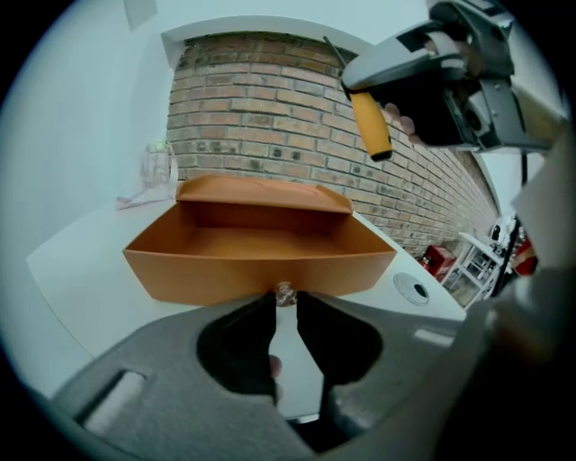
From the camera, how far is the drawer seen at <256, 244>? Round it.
19 cm
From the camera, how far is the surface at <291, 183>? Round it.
29 cm
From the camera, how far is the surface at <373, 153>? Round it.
10 cm
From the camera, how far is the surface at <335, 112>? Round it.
45 cm
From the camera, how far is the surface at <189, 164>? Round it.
48 cm
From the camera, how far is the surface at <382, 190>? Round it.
62 cm
